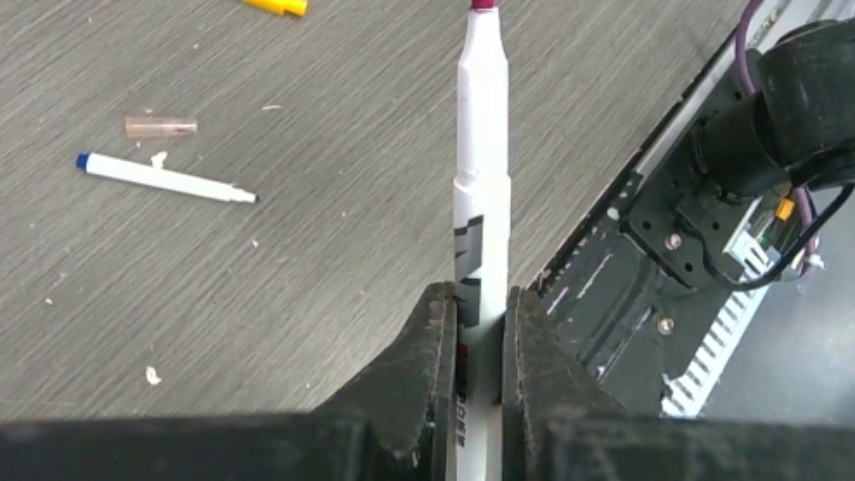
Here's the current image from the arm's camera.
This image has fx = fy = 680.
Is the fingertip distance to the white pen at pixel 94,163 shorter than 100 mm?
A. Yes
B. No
B

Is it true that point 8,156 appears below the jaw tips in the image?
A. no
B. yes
A

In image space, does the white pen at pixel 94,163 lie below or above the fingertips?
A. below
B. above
B

